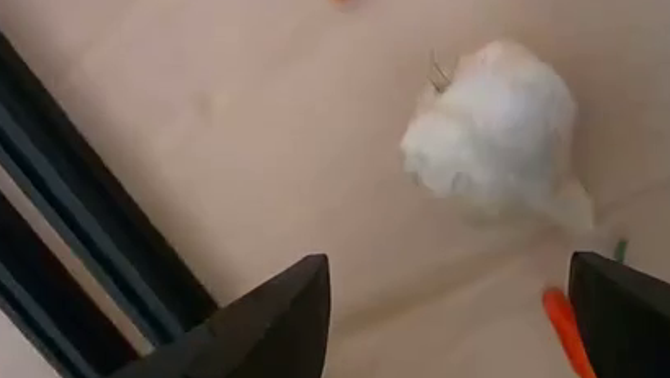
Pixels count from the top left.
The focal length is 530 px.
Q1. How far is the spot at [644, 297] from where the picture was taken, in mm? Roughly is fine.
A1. Approx. 77 mm.

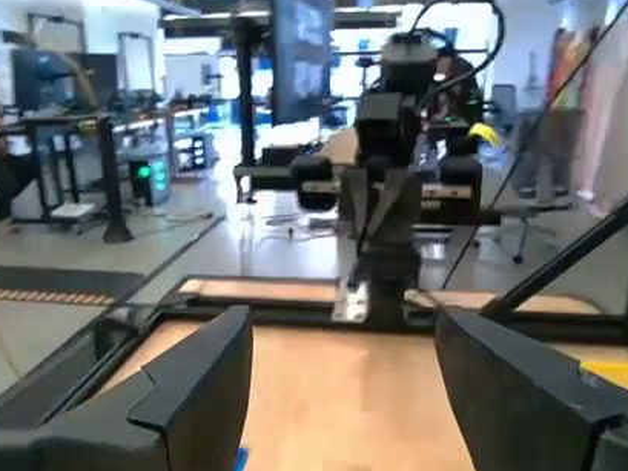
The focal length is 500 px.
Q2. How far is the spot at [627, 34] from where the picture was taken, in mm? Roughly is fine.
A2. Approx. 4013 mm.

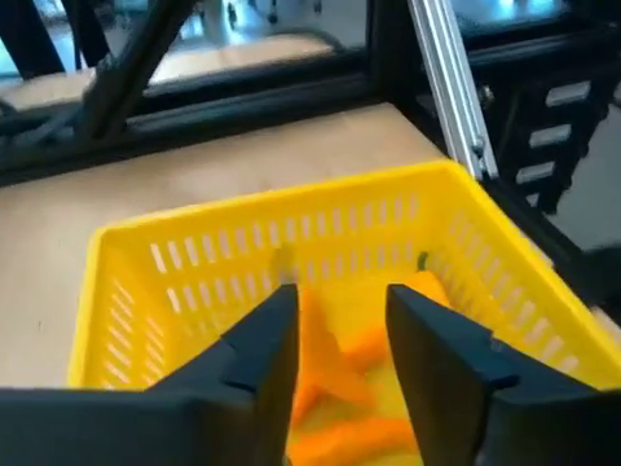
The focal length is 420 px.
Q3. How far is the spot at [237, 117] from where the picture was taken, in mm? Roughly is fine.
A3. Approx. 308 mm.

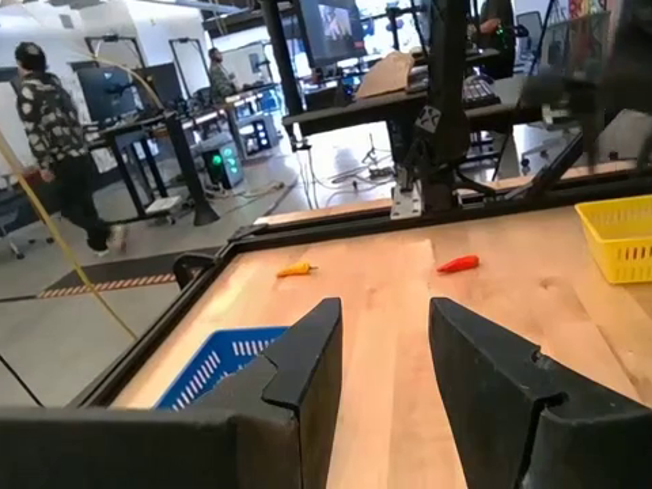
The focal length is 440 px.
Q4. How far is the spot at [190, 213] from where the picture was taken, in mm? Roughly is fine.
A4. Approx. 4264 mm.

